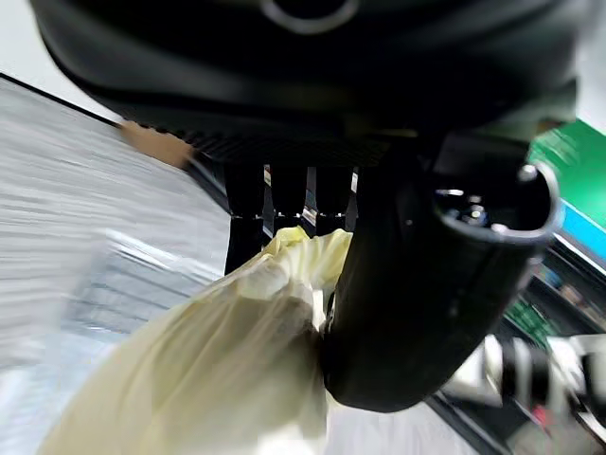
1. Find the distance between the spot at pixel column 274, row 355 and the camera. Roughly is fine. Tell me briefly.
The camera is 0.09 m from the spot at pixel column 274, row 355.
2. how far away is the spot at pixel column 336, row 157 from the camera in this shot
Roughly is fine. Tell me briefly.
0.07 m or so.
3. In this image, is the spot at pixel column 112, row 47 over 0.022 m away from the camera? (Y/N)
Y
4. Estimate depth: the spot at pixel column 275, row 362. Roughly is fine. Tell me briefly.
Somewhere near 0.08 m.
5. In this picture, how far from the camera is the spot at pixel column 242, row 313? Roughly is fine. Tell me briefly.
Looks like 0.09 m.
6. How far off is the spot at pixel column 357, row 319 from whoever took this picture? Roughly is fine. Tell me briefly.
Maybe 0.07 m.
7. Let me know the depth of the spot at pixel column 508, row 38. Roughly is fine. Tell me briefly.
I'd estimate 0.04 m.
